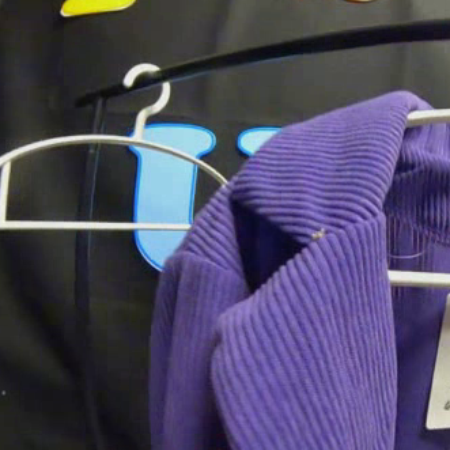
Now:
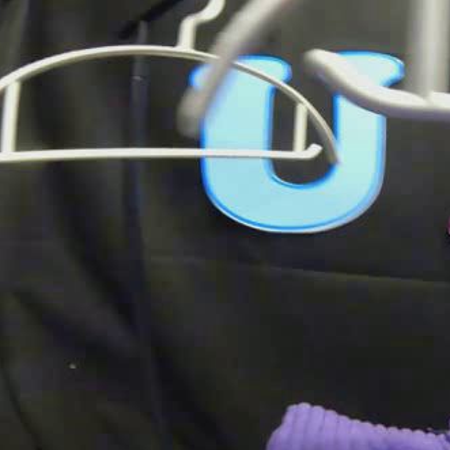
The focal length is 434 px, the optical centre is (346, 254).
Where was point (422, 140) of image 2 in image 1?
hidden
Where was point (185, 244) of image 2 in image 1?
[113, 287]
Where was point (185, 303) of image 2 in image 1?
[110, 340]
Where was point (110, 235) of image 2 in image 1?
[45, 274]
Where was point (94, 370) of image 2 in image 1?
[24, 398]
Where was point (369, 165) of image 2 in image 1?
hidden
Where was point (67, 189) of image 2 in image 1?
hidden
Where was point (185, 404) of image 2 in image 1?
[107, 432]
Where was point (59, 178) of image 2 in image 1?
hidden
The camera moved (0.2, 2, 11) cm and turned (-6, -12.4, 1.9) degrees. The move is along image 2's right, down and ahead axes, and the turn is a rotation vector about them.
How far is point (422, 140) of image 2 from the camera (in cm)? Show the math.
Match in image 1: hidden, so can't triangulate
Depth by eye ≈ 58.4 cm
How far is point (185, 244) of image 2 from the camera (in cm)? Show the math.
Match in image 1: (113, 287)
Lens distortion: too large to triangulate
Depth by eye ≈ 67.4 cm
